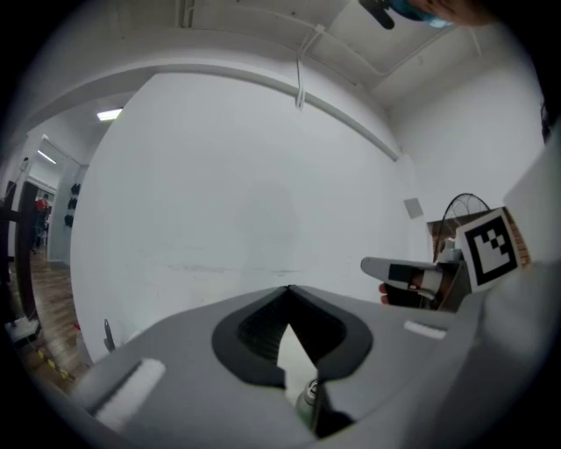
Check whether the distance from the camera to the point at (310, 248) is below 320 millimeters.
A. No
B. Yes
A. No
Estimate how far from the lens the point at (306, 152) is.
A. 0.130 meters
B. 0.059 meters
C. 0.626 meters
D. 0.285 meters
C. 0.626 meters
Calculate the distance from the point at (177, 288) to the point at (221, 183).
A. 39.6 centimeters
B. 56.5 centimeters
A. 39.6 centimeters
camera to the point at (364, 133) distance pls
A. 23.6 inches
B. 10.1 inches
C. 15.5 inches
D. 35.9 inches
D. 35.9 inches
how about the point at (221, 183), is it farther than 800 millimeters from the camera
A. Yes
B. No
B. No
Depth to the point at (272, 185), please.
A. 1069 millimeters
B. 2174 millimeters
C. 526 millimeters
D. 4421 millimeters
C. 526 millimeters
